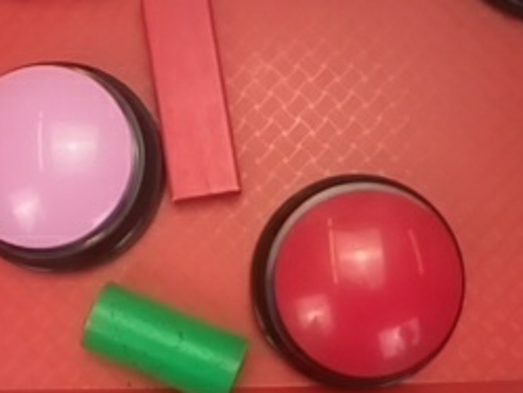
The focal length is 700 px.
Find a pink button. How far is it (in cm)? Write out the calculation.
Pixel: (45, 162)
Edge pixels: (46, 66), (46, 249)
Size in the image = 249 − 66 = 183 px
Physical size ≈ 7.0 cm
Depth = focal length × physical size / size in the image = 700 × 7.0 / 183 = 26.8 cm
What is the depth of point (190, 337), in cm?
27.0
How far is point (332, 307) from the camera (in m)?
0.257
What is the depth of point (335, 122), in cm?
29.8
